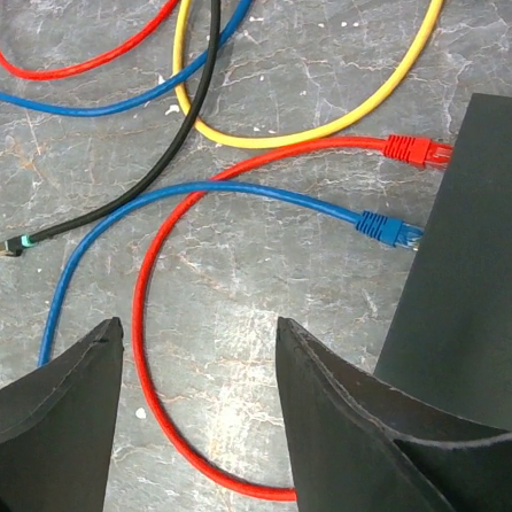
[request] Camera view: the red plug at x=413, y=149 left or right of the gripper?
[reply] right
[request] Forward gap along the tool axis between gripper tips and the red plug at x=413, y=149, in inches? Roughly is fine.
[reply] ~5 inches
